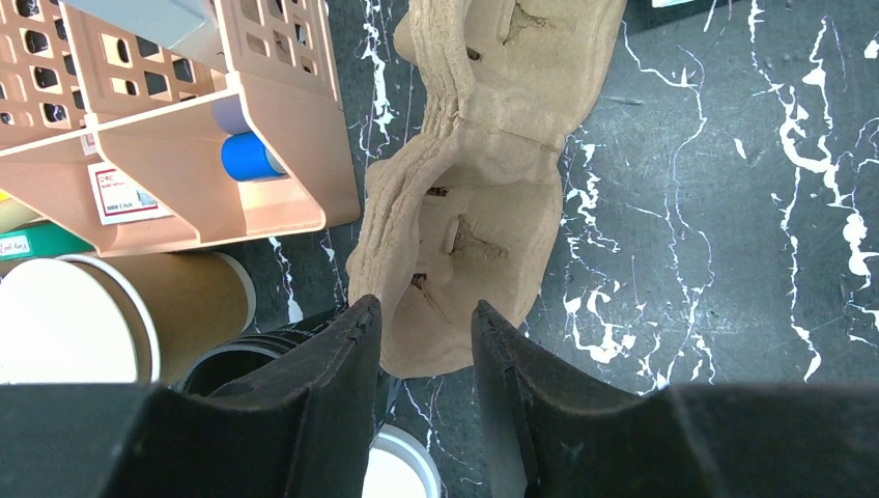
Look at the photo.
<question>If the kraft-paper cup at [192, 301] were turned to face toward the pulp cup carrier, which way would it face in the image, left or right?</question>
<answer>Right.</answer>
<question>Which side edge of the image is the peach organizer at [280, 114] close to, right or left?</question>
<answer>Left.</answer>
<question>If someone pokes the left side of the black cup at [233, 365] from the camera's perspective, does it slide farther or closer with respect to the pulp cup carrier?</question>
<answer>Closer.</answer>
